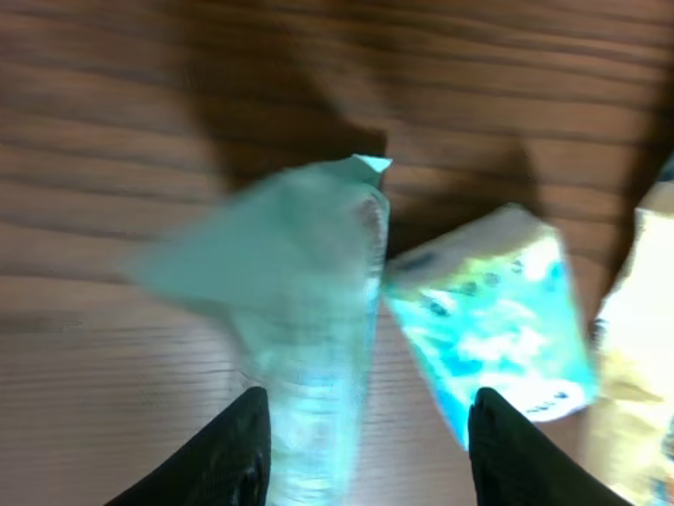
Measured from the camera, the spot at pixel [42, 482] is 16.9 cm away.
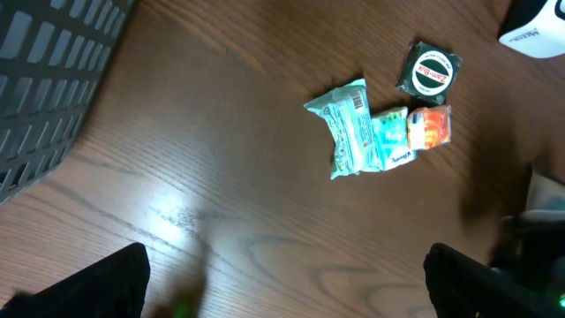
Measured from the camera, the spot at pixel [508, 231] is 31.7 cm away.
